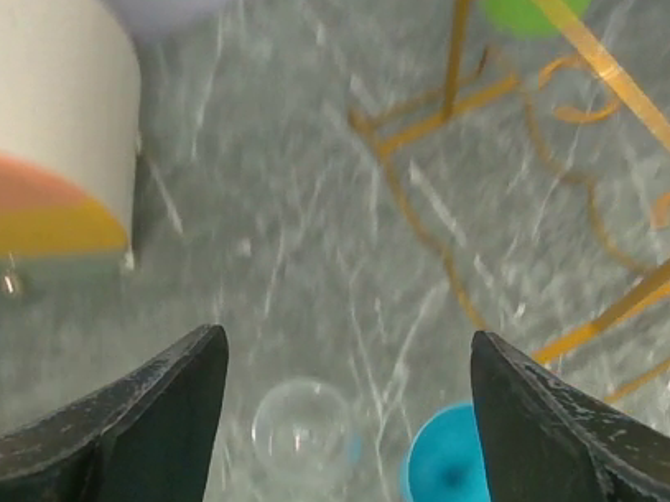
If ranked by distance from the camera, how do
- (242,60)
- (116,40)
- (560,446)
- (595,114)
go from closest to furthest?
(560,446)
(116,40)
(595,114)
(242,60)

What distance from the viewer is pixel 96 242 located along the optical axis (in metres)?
0.494

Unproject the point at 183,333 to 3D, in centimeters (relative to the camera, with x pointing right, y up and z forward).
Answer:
(-13.6, -7.4, 58.3)

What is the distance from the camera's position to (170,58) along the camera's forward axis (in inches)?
27.10

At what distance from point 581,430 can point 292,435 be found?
1.580ft

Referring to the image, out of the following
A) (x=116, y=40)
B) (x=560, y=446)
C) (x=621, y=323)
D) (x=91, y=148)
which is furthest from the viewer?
(x=621, y=323)

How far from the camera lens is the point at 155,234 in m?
0.619

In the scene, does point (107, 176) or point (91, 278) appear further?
point (91, 278)

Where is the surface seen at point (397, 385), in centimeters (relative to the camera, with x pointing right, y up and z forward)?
(5.4, -11.7, 55.8)

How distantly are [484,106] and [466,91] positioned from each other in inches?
0.98

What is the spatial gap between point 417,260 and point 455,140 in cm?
13.3

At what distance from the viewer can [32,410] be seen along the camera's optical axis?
566 millimetres

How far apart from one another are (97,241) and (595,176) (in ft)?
1.490

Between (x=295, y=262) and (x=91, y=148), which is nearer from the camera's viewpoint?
(x=91, y=148)

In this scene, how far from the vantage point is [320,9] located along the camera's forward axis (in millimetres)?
702

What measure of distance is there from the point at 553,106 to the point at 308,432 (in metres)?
0.400

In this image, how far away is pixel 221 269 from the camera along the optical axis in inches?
23.75

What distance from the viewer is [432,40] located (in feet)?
2.238

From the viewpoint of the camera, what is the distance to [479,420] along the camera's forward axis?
0.465ft

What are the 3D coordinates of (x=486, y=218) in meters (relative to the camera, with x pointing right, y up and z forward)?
(0.144, 0.031, 0.608)

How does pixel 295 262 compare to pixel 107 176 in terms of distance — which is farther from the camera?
pixel 295 262

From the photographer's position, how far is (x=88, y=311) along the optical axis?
595 millimetres

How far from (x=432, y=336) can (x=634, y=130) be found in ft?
0.970
